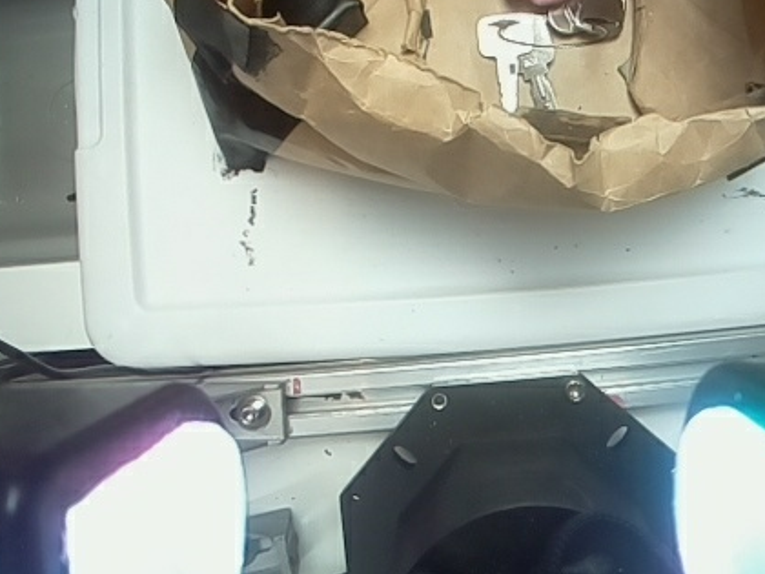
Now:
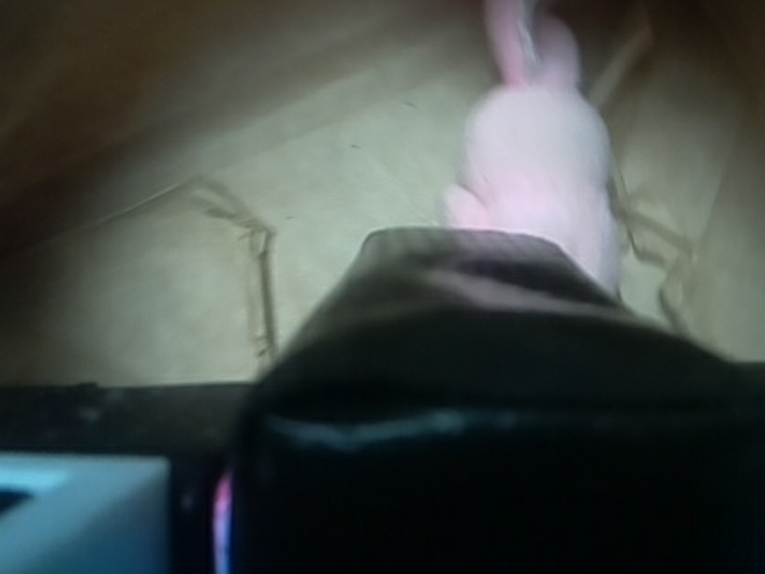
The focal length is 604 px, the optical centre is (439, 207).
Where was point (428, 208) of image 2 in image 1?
out of view
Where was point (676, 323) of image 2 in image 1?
[634, 3]
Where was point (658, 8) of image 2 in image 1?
out of view
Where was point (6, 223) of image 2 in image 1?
out of view
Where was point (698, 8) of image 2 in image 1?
out of view
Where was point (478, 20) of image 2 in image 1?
out of view
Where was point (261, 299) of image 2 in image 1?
out of view
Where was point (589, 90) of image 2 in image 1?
out of view
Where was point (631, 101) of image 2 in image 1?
out of view
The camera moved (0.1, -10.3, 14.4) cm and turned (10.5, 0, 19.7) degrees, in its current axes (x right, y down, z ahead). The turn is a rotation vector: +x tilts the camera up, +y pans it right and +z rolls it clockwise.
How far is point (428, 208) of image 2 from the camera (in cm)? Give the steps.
In image 1: out of view, so can't triangulate
Depth ≈ 17.2 cm
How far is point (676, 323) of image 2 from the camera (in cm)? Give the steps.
In image 1: (634, 3)
Lens distortion: small
With the camera's turn undone = (634, 3) rotated by (-10.5, 0, -19.7) degrees = (566, 68)
Disparity in y = 68 - 323 = -255 px
Pixels from centre = 68 - 207 = -139 px
Depth = (focal length × move down - pixels from centre × move ahead) / disparity = (604 × (-10.3) - (-139) × 14.4) / (-255) = (-6221.2 - (-2001.6)) / (-255) = -4219.6 / (-255) = 16.5 cm
